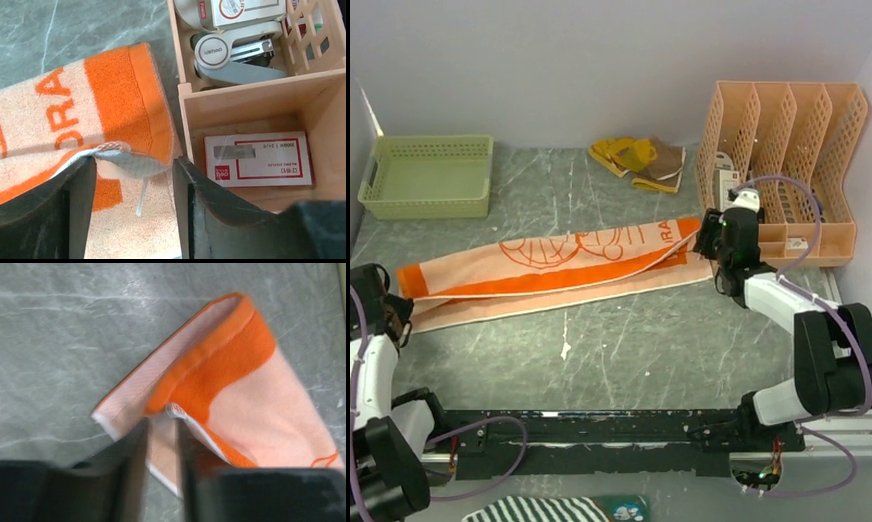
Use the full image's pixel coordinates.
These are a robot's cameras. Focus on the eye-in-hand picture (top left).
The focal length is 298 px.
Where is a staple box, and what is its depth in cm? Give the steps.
Pixel: (258, 159)
Opposite edges: (205, 162), (308, 157)
Span in the image = sqrt((308 - 205)^2 + (162 - 157)^2) = 103 px
Actual span ≈ 6.8 cm
Depth = focal length * actual span / span in the image = 298 * 6.8 / 103 = 19.7 cm
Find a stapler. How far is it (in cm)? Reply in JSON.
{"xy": [234, 52], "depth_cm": 21.6}
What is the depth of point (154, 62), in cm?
22.8
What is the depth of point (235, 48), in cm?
21.6
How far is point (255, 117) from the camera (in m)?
0.207
